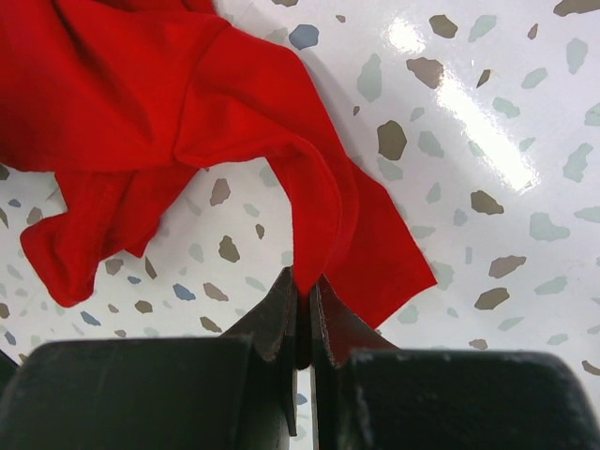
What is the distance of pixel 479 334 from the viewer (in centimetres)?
23.1

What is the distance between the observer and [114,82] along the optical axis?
17.7 cm

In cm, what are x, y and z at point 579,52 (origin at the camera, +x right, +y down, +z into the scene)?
(12.4, -8.1, 16.6)

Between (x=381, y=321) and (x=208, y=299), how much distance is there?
0.413 ft

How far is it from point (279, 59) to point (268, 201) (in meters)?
0.083

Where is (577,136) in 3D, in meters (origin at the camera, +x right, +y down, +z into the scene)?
(0.132, -0.046, 0.178)

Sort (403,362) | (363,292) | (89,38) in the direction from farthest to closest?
(363,292), (89,38), (403,362)

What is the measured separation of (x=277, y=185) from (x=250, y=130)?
0.179 ft

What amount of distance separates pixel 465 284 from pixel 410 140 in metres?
0.093

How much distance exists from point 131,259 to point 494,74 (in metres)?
0.261

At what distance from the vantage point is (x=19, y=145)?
20.9 centimetres

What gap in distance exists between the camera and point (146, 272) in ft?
0.906

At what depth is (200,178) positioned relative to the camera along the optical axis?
0.236 meters

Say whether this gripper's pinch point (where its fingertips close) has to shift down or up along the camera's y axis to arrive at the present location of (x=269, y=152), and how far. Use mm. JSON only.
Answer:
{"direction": "up", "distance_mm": 56}

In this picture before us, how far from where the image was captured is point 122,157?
185 mm

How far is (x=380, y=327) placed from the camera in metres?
0.246

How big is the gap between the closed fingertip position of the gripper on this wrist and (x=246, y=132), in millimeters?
74

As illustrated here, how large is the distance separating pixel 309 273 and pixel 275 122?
8.2 cm

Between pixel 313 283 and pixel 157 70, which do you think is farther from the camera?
pixel 157 70

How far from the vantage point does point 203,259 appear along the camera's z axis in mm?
259

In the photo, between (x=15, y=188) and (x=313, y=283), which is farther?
(x=15, y=188)

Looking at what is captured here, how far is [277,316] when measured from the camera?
0.093 metres

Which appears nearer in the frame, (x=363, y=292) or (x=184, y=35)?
(x=184, y=35)

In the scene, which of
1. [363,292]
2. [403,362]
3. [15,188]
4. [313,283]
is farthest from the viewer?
[15,188]

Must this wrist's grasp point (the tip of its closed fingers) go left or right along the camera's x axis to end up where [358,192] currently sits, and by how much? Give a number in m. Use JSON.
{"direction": "right", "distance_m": 0.030}

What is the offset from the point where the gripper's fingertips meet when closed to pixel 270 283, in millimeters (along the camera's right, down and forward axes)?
(-24, 18, 104)

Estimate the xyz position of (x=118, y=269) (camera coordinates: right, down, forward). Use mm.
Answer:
(-145, 30, 282)
